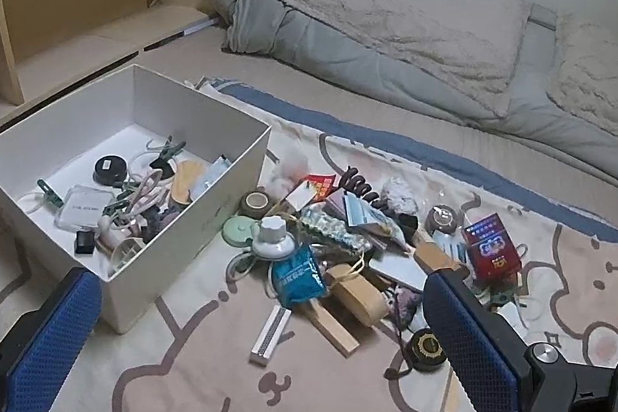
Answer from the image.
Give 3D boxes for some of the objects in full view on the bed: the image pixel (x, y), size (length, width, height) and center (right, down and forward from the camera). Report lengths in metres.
- white rectangular stick: [268, 340], [0.064, 0.019, 0.019], [-0.038, 0.138, 0.380] m

